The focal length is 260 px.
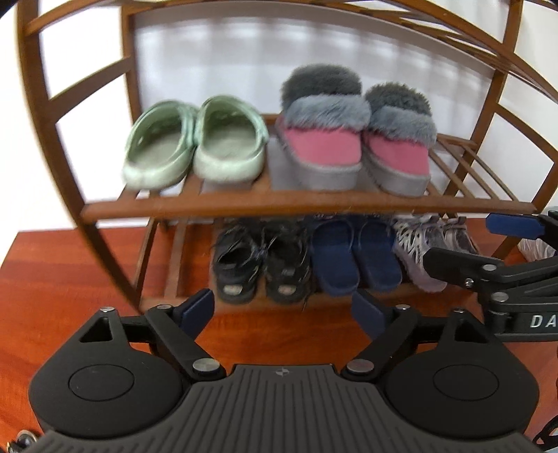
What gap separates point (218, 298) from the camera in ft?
1.235

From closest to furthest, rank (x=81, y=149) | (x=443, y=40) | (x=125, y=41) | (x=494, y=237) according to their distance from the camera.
(x=125, y=41), (x=443, y=40), (x=81, y=149), (x=494, y=237)

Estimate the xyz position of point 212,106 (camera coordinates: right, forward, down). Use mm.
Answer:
(-79, 260, -136)

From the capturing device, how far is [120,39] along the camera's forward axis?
241 millimetres

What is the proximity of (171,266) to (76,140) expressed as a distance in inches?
12.29

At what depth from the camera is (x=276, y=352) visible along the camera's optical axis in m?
0.378

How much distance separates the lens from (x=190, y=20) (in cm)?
26.7

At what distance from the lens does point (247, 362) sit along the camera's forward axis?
362 millimetres

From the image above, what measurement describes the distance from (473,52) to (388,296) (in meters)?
0.460

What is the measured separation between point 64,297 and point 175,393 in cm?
54.5

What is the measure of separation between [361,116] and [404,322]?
18.7cm

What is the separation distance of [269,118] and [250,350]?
361 millimetres

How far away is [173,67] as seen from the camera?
314 mm

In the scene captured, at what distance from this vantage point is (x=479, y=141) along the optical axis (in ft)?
1.437

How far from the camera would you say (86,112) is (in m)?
0.330

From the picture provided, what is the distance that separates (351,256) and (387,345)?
0.366 metres

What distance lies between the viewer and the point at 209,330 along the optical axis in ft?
1.289

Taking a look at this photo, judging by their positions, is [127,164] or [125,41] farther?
[125,41]

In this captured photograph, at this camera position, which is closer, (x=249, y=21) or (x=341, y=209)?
(x=341, y=209)

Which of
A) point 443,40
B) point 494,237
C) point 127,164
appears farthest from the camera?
point 494,237

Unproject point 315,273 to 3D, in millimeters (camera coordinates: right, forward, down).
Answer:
(50, 410, 70)

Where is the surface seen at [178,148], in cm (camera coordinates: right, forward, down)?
(-10.4, 23.6, -8.0)

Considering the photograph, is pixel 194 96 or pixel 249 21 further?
pixel 194 96
